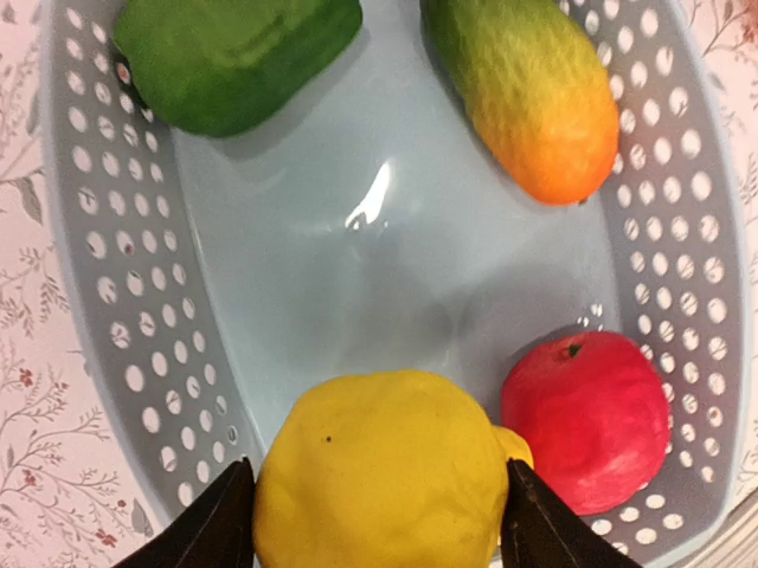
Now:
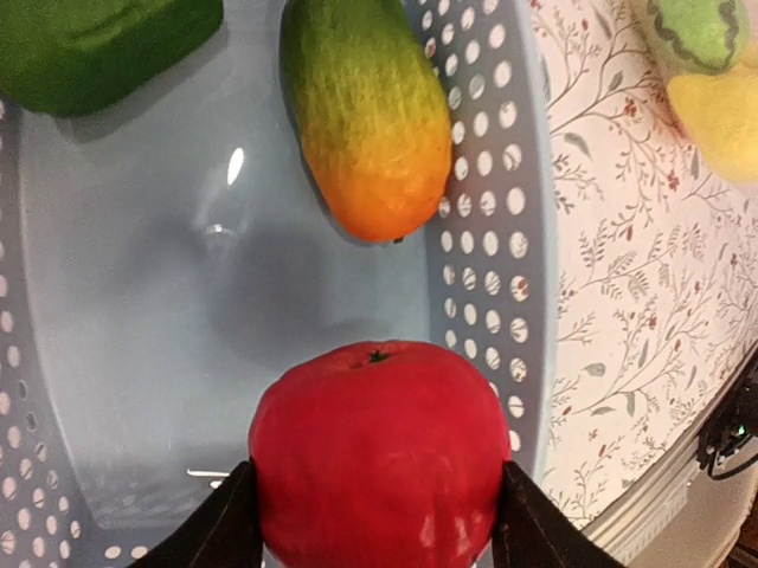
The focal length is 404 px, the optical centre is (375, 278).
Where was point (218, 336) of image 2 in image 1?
[419, 323]
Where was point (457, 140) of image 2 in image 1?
[617, 94]
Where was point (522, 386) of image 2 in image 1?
[721, 327]
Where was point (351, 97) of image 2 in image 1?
[521, 67]
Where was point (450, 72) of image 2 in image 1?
[592, 31]
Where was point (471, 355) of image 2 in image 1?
[665, 305]
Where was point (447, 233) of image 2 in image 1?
[623, 188]
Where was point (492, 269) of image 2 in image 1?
[676, 215]
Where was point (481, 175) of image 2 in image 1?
[650, 124]
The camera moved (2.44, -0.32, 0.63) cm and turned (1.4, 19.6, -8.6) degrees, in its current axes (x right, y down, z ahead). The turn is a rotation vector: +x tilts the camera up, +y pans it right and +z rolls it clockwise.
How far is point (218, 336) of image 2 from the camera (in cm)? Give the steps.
Match in image 1: (419, 323)
Lens distortion: too large to triangulate
Estimated depth ≈ 16.8 cm
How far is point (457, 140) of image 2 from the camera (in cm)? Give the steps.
Match in image 1: (617, 94)
Lens distortion: too large to triangulate
Estimated depth ≈ 15.4 cm
